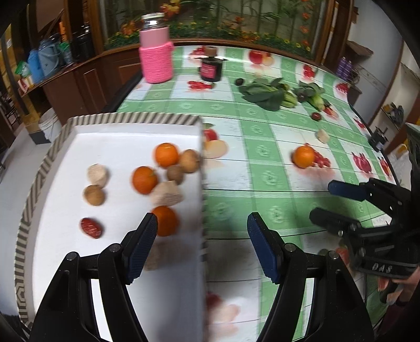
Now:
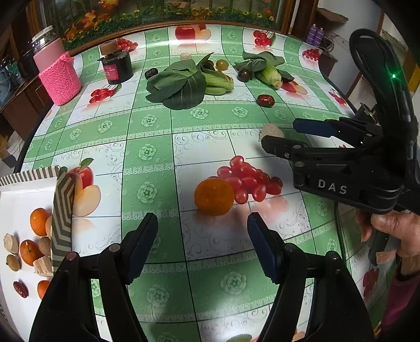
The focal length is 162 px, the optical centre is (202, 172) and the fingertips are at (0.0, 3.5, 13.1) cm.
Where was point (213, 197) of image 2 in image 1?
[306, 154]
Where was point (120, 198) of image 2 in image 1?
[245, 150]
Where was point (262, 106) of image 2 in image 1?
[314, 120]
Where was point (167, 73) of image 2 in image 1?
[258, 84]
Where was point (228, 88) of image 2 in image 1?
[295, 104]
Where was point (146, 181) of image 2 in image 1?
[260, 144]
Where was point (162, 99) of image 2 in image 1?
[255, 101]
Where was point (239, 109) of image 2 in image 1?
[302, 119]
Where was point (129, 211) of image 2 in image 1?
[253, 159]
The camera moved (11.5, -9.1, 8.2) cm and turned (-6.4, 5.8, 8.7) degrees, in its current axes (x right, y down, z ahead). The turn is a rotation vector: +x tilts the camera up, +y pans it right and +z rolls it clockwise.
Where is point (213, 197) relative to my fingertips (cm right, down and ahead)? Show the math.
Match in image 1: (306, 154)
Lens distortion: too large to triangulate
Estimated depth ~ 12.5 cm
Right of the camera = (x - centre x) * depth / focal length = (213 - 202) * 12.5 / 162 = 0.8 cm
Down from the camera = (y - centre y) * depth / focal length = (197 - 172) * 12.5 / 162 = 1.9 cm
Offset = (right, down, depth) - fingertips = (0.8, 1.9, 12.5) - (0.0, 3.5, 13.1) = (0.8, -1.6, -0.6) cm
Between the fingers? maybe
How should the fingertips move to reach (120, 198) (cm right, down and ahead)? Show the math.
Match in image 1: (245, 150)
Lens distortion: too large to triangulate
Estimated depth ~ 14.9 cm
Right of the camera ~ -8.4 cm
Down from the camera ~ 2.6 cm
Offset = (right, down, depth) - fingertips = (-8.4, 2.6, 14.9) - (0.0, 3.5, 13.1) = (-8.4, -0.9, 1.8) cm
Between the fingers? no
